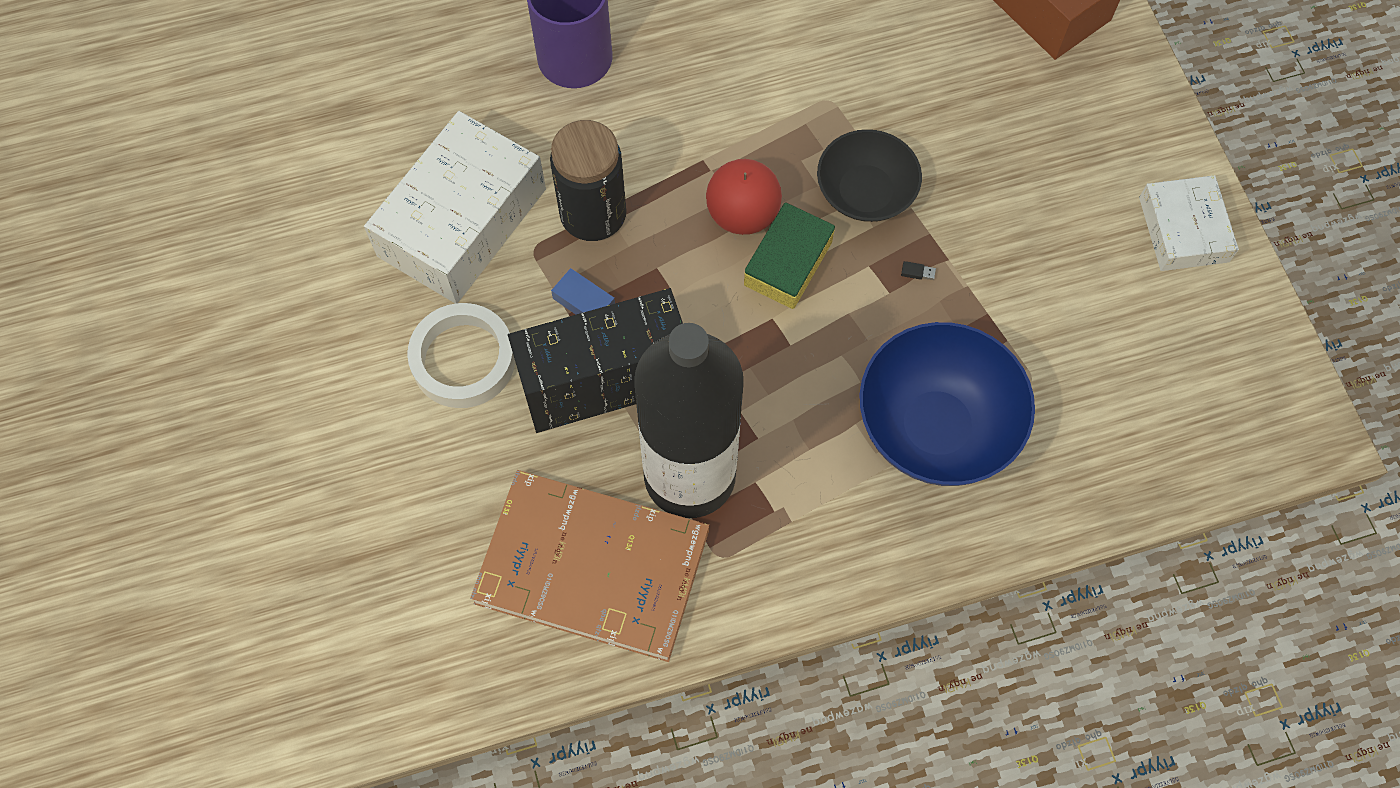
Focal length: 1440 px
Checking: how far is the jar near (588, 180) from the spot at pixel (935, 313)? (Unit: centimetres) 37
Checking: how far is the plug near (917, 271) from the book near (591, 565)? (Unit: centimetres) 44
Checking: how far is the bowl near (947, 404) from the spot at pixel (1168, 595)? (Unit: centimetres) 98
